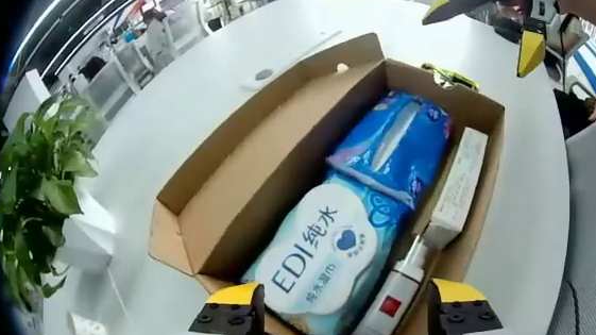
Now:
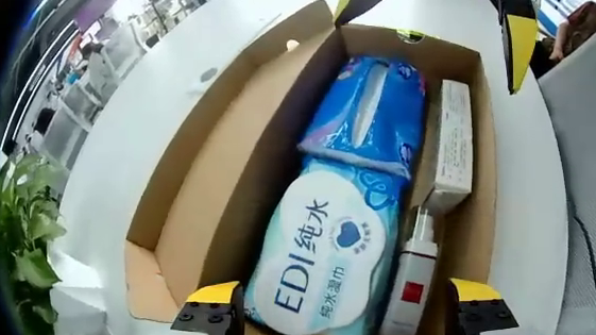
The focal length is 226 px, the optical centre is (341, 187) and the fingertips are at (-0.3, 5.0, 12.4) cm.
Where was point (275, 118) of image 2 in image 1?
[312, 132]
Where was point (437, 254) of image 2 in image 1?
[421, 280]
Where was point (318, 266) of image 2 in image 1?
[315, 260]
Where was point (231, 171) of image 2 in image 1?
[266, 166]
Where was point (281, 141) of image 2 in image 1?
[314, 151]
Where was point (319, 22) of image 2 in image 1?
[369, 53]
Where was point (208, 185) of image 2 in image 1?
[242, 172]
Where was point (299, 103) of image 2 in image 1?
[336, 122]
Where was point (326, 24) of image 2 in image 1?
[375, 57]
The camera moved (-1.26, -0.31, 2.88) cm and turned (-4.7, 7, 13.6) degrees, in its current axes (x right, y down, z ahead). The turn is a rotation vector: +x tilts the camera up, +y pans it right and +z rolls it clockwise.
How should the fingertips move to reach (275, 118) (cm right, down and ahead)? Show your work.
In image 1: (312, 132)
Lens distortion: small
With the camera's turn undone = (312, 132) rotated by (4.7, -7, -13.6) degrees = (267, 123)
Parallax in x = 267 − 275 = -8 px, too small to triangulate
Depth ≈ 15.0 cm
Right of the camera ≈ -4.6 cm
Down from the camera ≈ -4.8 cm
Offset = (right, down, depth) − fingertips = (-4.6, -4.8, 15.0) − (-0.3, 5.0, 12.4) = (-4.3, -9.8, 2.6) cm
Would closing now pinch that exact spot? no
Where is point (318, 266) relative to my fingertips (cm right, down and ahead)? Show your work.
In image 1: (315, 260)
Lens distortion: small
With the camera's turn undone = (315, 260) rotated by (4.7, -7, -13.6) degrees = (303, 248)
Parallax in y = 248 − 266 = -18 px
Pixels from centre = 248 − 187 = 61 px
Depth = (focal length × move down − pixels from centre × move ahead) / parallax = (226 × (-0.31) − 61 × 2.88) / (-18) = (-70.06 − 175.68) / (-18) = -245.74 / (-18) = 13.7 cm
Right of the camera ≈ -1.5 cm
Down from the camera ≈ 5.1 cm
Offset = (right, down, depth) − fingertips = (-1.5, 5.1, 13.7) − (-0.3, 5.0, 12.4) = (-1.2, 0.1, 1.3) cm
Would closing now pinch that exact spot? maybe
